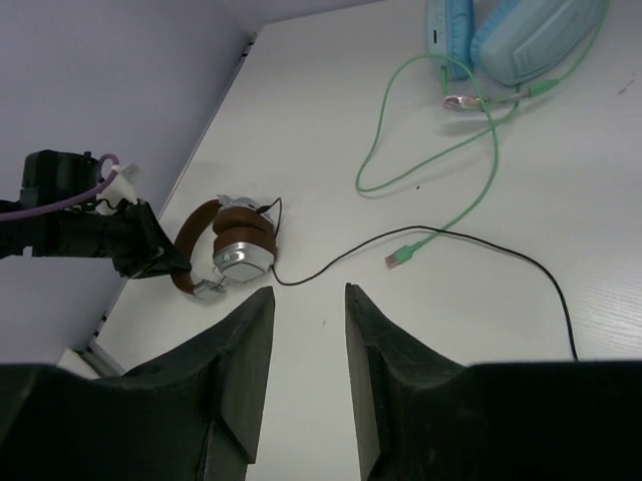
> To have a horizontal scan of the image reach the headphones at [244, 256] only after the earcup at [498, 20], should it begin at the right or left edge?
right
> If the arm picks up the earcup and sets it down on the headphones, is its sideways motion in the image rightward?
no
